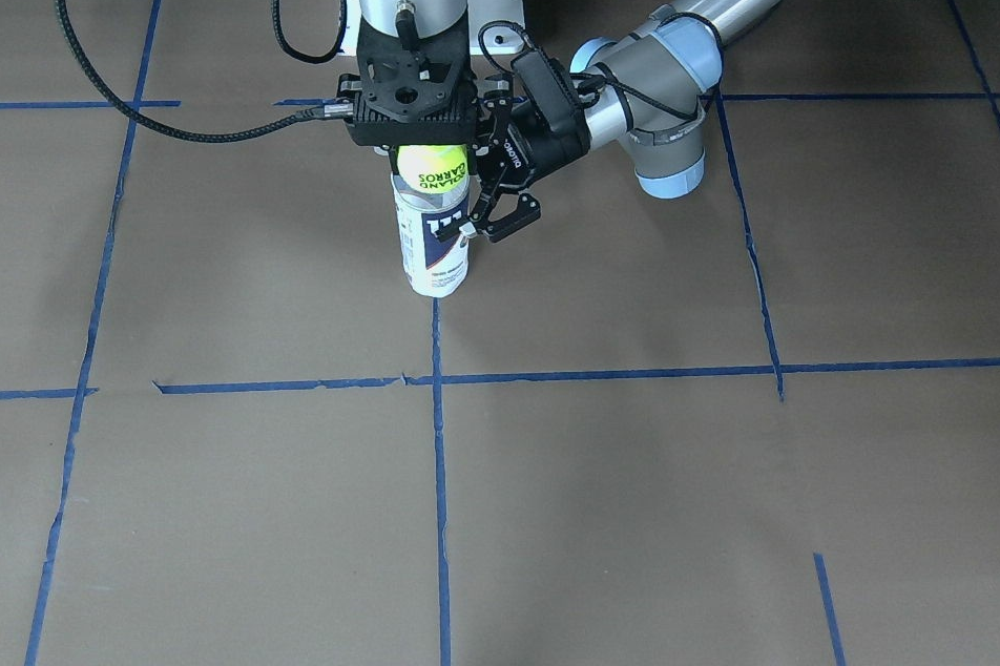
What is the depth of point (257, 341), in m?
0.845
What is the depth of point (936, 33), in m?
1.092
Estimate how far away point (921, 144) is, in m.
1.008
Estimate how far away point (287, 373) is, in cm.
83.5
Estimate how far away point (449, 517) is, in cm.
77.6
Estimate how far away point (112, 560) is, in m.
0.745
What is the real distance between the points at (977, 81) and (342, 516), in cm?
106.9
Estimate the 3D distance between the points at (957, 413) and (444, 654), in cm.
64.5
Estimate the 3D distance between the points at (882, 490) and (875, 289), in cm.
25.1
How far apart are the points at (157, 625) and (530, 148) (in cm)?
59.7
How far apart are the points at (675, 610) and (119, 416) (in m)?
0.635
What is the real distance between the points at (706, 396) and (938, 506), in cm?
27.3
